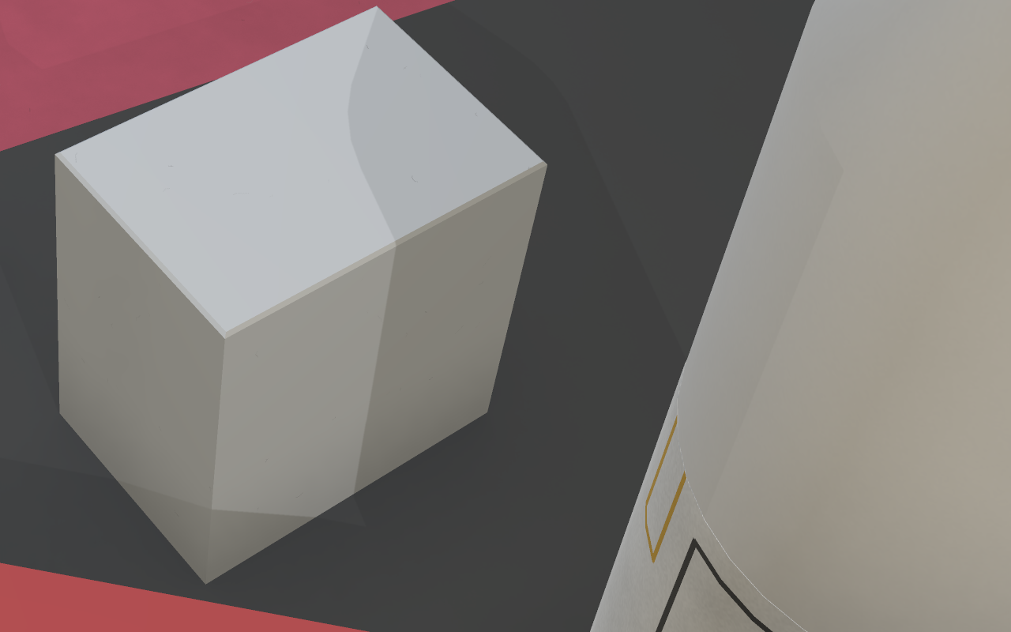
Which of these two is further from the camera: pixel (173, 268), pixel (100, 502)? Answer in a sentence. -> My answer is pixel (100, 502).
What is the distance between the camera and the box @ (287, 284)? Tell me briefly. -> Depth: 0.416 metres.
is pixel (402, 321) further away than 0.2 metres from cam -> Yes.
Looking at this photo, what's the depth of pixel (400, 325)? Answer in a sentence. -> It's 0.454 metres away.
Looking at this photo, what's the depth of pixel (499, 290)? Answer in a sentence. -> That's 0.476 metres.
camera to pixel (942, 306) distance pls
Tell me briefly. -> 0.252 metres.
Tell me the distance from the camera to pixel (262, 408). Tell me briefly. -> Estimated at 0.436 metres.
